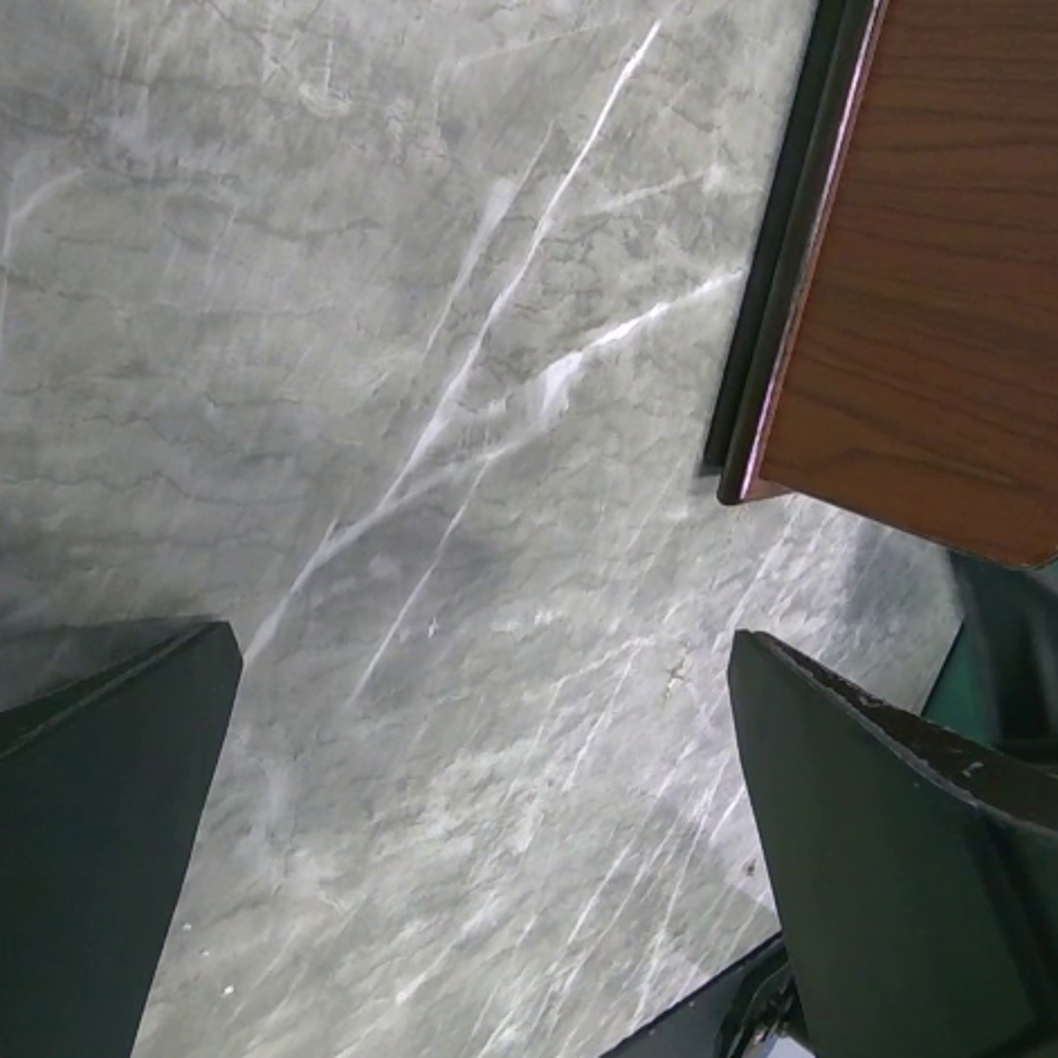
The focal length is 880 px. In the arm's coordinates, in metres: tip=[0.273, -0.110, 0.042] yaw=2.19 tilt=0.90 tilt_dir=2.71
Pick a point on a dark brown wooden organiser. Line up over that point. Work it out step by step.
Dark brown wooden organiser: at (1000, 356)
Going straight down, the gripper lands at: (351, 575)
Gap right in the image ≈ 0.126 m
Gap up in the image ≈ 0.033 m
Image right, in the arm's axes = (cos(yaw), sin(yaw)) = (cos(2.19), sin(2.19)) = (-0.580, 0.814)
Image up, in the arm's axes = (-sin(yaw), cos(yaw)) = (-0.814, -0.580)
Move = gap right * image right + gap up * image up = 0.126 * (-0.580, 0.814) + 0.033 * (-0.814, -0.580) = (-0.100, 0.083) m
New position = tip + move = (0.273, -0.110) + (-0.100, 0.083) = (0.173, -0.027) m
Distance to move = sqrt((-0.100)^2 + 0.083^2) = 0.130 m
Lined up before moving (within 0.02 m)? 0.130 >= 0.02, so no
